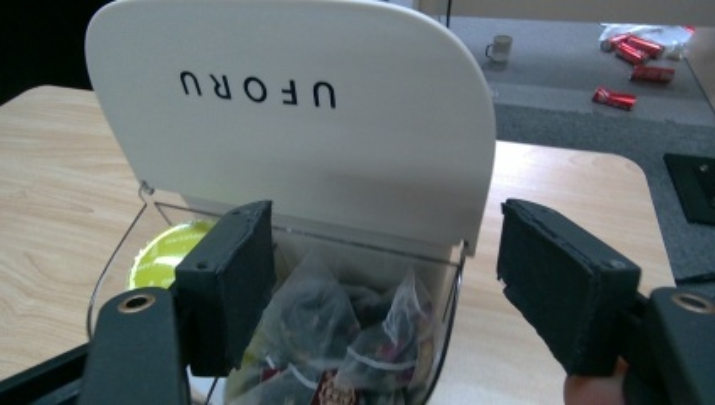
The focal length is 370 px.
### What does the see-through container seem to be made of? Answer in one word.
plastic

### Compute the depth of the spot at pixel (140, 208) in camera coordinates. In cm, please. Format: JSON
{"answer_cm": 35.7}

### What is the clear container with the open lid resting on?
a wooden-looking table

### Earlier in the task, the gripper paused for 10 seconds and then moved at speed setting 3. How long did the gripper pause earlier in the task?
10 seconds

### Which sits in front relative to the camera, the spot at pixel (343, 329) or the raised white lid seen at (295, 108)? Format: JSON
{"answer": "raised white lid seen at (295, 108)"}

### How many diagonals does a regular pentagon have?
A regular pentagon has five diagonals.

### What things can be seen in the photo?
gripper, clear container with white lid, mesh bags, green round item, mug, red cans, table

